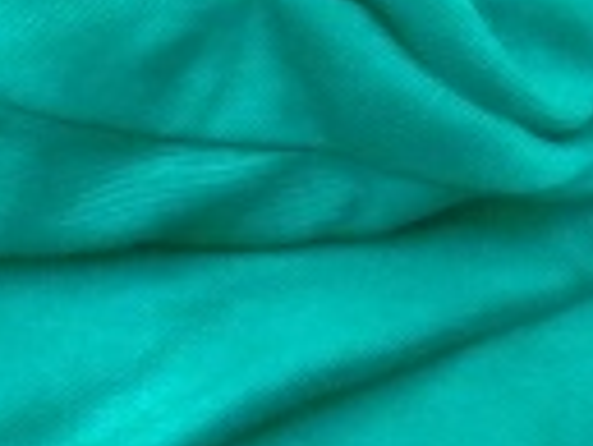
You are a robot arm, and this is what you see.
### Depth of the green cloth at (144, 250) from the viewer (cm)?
It's roughly 8.8 cm from the lens.

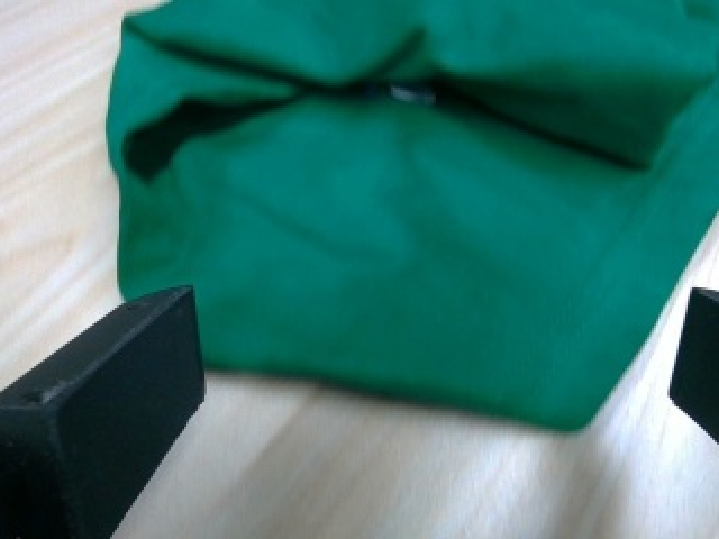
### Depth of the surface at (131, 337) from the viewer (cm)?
It's roughly 6.6 cm from the lens.

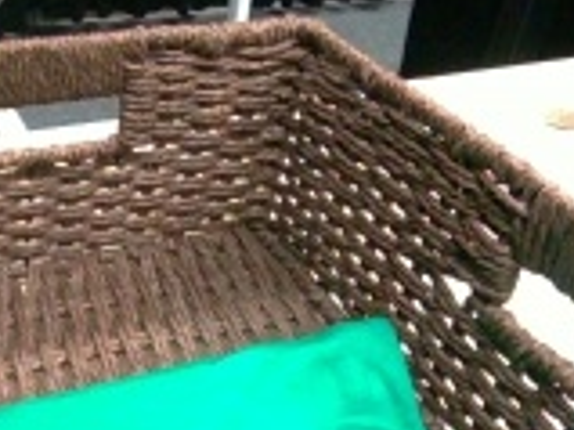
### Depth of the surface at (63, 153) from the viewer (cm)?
It's roughly 33.9 cm from the lens.

